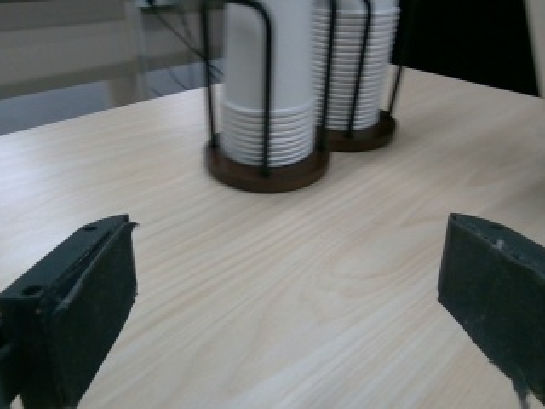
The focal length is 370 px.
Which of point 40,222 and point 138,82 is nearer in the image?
point 40,222

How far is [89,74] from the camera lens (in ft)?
4.57

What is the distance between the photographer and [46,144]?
0.34 meters

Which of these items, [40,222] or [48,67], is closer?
[40,222]

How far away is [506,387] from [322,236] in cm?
11.8

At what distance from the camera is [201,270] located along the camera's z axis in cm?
20.7

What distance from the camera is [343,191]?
280 mm

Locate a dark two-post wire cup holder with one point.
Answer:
(269, 169)

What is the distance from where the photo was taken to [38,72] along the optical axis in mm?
1280

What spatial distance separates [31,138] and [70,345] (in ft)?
1.17

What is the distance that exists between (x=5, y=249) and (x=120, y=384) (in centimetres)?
12.8

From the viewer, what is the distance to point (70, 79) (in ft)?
4.45

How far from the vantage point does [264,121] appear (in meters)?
0.25

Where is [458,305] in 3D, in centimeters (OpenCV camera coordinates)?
(4.5, 2.5, 9.1)

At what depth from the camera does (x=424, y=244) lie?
23.1 centimetres

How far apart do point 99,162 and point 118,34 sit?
4.357ft

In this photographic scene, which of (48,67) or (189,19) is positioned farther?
(189,19)

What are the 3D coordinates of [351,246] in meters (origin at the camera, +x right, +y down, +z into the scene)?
(0.048, 0.026, 0.228)
